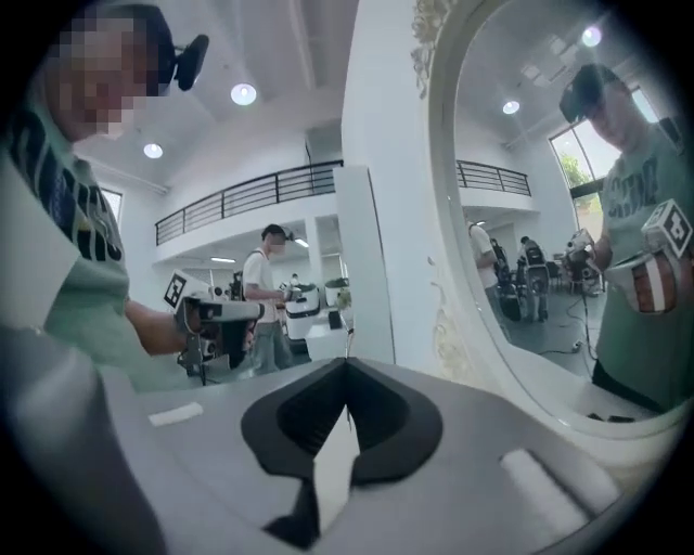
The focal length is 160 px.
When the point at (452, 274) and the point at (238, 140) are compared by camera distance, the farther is the point at (238, 140).
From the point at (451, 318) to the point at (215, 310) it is 43.6 cm.
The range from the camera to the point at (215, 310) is 20.2 cm.
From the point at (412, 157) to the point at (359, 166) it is 80.3 cm.
